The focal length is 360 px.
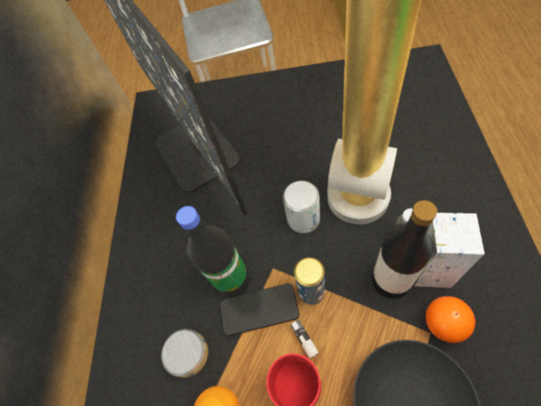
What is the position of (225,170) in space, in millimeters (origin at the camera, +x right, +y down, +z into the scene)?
(-76, -55, 613)

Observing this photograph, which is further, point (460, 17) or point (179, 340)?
point (460, 17)

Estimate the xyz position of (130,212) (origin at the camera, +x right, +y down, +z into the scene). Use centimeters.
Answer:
(-35.2, 2.5, 91.2)

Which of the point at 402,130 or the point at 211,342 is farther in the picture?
the point at 402,130

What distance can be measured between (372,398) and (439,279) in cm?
24.6

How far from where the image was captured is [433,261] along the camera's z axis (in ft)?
1.997

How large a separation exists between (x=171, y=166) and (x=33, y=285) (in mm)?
417

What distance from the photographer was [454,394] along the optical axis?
0.613 meters

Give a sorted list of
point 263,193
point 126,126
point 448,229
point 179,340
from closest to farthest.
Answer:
point 448,229 → point 179,340 → point 263,193 → point 126,126

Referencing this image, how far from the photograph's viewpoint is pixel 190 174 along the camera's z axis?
3.064 feet

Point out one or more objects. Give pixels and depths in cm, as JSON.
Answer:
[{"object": "can", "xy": [310, 280], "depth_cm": 62.7}, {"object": "bottle", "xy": [214, 254], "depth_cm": 59.8}, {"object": "phone", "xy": [258, 309], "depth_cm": 74.0}]

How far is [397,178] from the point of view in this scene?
0.856 meters

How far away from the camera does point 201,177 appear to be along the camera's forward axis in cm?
92.4

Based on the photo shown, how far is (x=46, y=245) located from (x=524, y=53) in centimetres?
258.9

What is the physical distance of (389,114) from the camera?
53.6 centimetres

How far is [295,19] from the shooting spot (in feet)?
8.499

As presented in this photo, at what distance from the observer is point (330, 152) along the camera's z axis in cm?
92.0

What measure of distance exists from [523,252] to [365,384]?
0.419 meters
